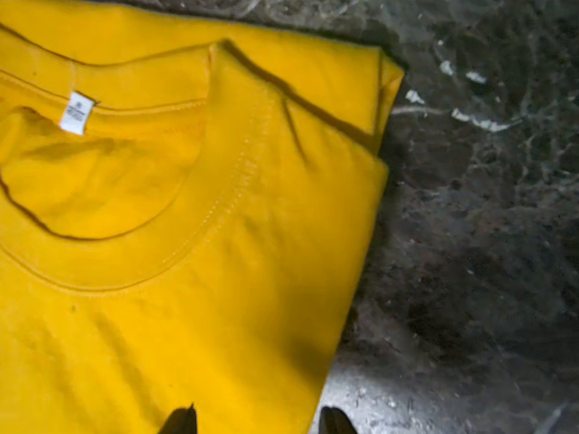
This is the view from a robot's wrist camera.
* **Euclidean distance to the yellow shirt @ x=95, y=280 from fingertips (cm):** 9.4
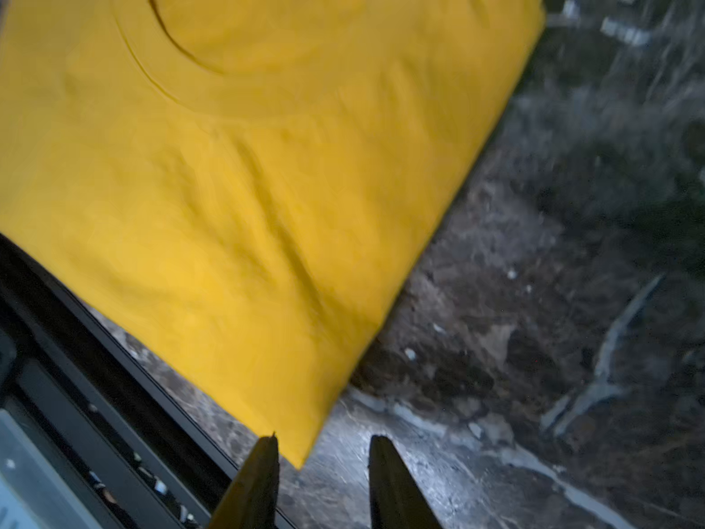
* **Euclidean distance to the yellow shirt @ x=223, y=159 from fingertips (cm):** 11.6
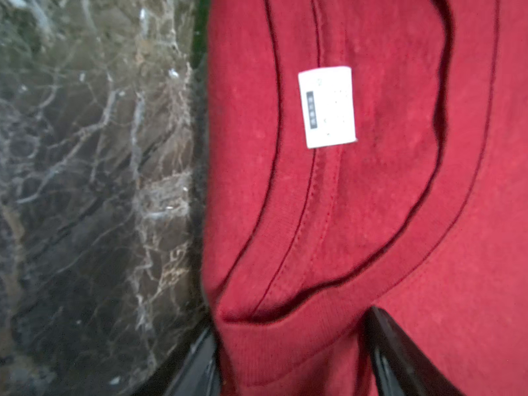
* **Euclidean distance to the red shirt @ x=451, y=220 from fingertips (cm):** 7.6
